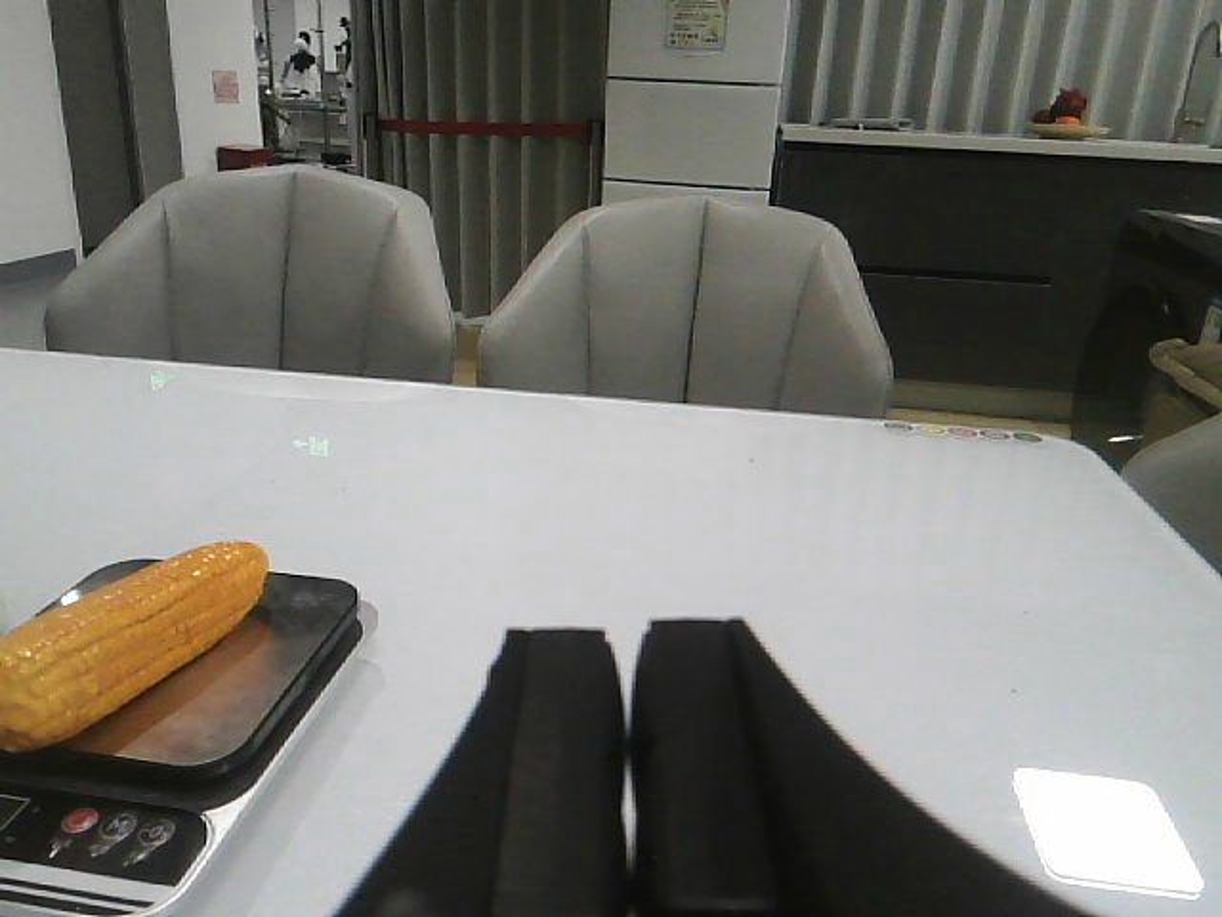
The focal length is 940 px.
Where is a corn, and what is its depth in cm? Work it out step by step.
Location: (79, 660)
Opposite edges: (99, 590), (152, 685)
Size in pixels = sqrt((152 - 99)^2 + (685 - 590)^2) = 109 px
True size: about 4.3 cm
Distance from the camera = focal length * true size / size in pixels = 940 * 4.3 / 109 = 37.1 cm
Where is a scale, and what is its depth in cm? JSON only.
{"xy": [117, 812], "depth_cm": 33.7}
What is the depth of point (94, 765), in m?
0.348
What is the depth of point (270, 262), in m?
1.222
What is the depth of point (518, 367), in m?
1.118
